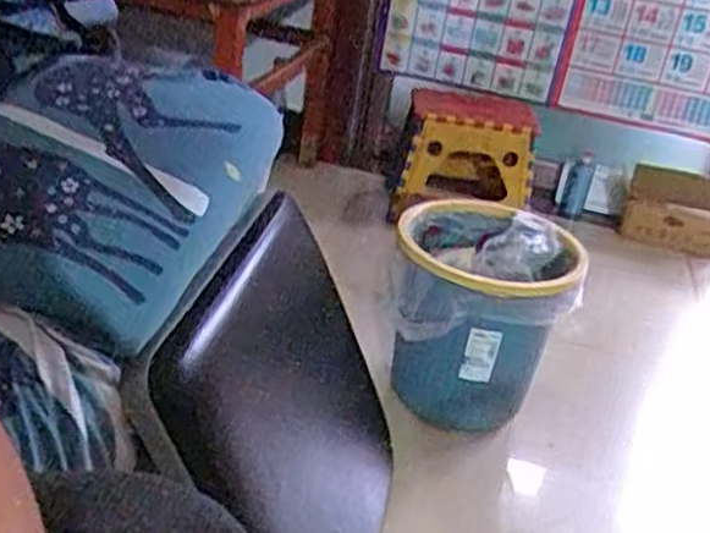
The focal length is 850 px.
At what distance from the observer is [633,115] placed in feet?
6.414

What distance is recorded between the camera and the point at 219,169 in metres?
0.794

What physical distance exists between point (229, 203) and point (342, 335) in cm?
36.3

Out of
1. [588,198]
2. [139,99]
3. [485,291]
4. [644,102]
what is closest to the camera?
[139,99]

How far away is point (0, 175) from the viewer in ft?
2.353

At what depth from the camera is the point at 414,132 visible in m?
2.008

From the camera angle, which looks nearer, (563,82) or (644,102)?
(644,102)

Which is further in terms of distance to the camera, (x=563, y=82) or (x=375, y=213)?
(x=563, y=82)

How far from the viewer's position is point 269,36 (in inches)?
86.26

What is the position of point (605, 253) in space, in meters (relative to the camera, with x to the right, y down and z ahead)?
(0.621, -0.032, 2.119)

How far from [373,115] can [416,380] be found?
123.3 centimetres

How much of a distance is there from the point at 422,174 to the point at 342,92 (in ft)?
1.200

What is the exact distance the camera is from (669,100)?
1.907 metres

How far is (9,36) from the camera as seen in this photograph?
2.870 feet

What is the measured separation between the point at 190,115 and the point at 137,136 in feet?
0.217

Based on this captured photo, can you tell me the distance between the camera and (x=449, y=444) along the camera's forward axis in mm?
1283

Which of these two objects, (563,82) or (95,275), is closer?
(95,275)

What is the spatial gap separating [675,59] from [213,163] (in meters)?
1.443

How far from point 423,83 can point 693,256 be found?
0.818 m

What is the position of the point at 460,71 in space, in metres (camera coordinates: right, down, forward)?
(0.272, -0.504, 2.205)

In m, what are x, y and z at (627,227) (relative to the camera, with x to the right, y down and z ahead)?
(0.658, -0.093, 2.062)

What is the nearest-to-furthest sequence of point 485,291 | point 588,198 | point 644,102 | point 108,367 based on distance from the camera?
point 108,367
point 485,291
point 644,102
point 588,198

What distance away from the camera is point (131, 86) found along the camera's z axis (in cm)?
84.7
